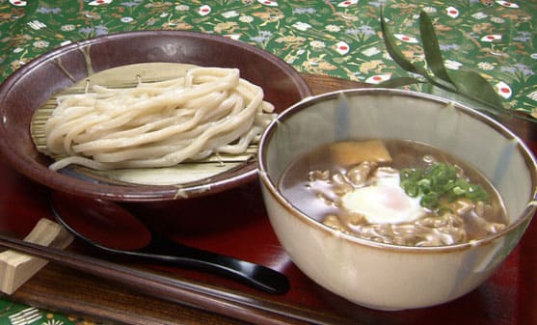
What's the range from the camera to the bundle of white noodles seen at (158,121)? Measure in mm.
687 mm

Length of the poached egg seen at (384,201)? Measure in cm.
4.9 cm

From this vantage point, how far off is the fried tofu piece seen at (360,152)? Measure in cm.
56.6 cm

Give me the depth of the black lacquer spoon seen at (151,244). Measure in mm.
570 mm

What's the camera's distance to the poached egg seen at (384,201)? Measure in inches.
20.7 in

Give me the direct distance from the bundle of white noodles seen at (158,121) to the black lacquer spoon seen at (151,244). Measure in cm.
14.4 cm

